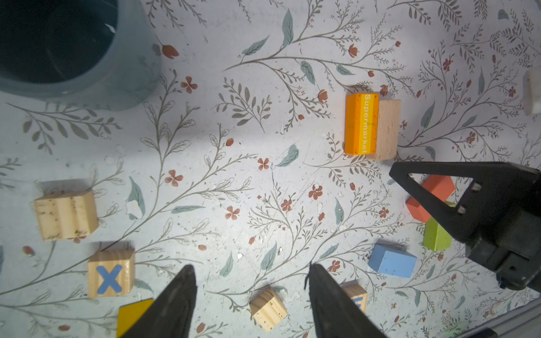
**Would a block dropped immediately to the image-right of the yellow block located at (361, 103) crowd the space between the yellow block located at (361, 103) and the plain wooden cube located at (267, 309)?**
No.

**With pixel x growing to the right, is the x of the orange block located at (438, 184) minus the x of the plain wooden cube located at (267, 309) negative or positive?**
Positive.

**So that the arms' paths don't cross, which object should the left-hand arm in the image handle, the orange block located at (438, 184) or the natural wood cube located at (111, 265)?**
The natural wood cube.

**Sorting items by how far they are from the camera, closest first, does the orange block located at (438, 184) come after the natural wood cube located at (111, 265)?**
Yes.

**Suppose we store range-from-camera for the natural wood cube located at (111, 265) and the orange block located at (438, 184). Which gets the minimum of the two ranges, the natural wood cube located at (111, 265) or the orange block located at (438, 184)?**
The natural wood cube.

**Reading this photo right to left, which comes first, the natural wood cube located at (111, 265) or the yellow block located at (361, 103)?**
The yellow block.

